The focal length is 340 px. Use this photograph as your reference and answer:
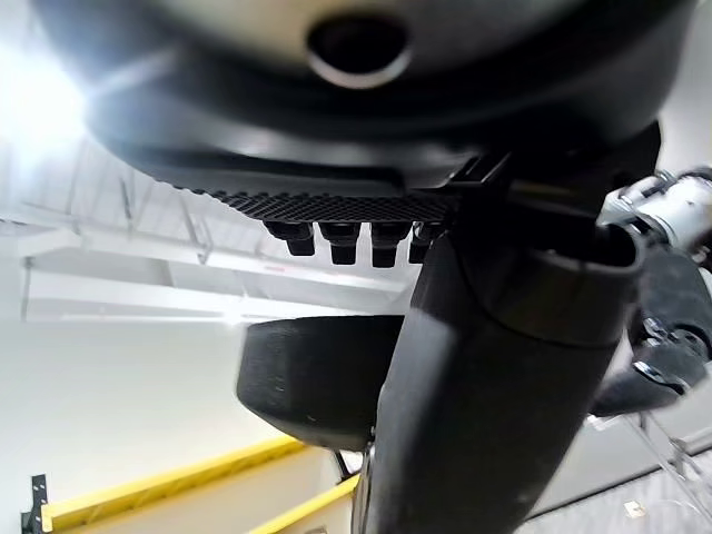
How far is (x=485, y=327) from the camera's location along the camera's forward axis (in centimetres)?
6.1

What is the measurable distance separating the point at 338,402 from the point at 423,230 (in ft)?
0.197

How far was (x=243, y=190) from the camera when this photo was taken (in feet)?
0.228

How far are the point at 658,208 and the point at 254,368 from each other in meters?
0.322

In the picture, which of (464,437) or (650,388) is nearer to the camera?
(464,437)

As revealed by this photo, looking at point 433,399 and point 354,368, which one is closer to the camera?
point 433,399

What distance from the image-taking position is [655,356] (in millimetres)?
191

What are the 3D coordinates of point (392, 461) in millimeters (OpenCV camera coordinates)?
(5, 45, 84)

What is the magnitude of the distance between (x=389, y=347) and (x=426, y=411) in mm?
30

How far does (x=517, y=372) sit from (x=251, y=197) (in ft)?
0.211

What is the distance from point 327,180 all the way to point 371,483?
81 millimetres

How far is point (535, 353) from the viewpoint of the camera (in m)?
0.061

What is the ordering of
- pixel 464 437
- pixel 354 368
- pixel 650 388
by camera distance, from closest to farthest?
pixel 464 437 < pixel 354 368 < pixel 650 388

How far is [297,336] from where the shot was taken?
0.114 metres

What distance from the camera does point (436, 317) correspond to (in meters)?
0.069

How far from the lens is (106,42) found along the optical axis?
44mm

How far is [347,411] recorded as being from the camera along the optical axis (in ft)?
0.341

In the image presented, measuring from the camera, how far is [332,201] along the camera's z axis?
0.075 m

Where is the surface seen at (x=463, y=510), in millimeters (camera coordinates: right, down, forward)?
(21, 53, 78)

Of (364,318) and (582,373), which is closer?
(582,373)

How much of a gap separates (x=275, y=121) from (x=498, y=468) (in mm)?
79

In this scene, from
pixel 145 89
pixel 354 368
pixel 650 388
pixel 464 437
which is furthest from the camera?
pixel 650 388

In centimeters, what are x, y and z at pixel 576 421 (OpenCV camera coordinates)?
(4.1, 2.8, 6.8)
